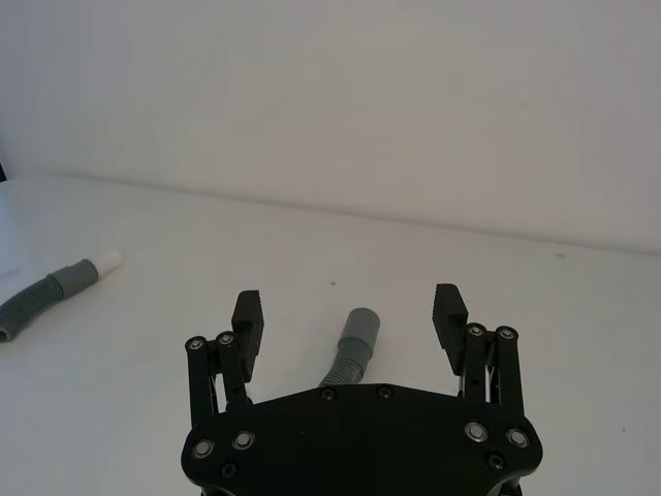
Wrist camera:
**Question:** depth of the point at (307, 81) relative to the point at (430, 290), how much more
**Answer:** 8.1 cm

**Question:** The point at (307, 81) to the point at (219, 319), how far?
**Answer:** 30.3 cm

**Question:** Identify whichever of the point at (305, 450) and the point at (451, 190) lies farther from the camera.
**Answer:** the point at (451, 190)

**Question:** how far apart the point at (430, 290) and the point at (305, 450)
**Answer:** 32.3 cm

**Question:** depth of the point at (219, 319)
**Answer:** 35.8 cm

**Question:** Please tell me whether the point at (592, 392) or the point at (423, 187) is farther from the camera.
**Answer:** the point at (423, 187)

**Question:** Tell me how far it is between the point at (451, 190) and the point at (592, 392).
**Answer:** 27.8 cm

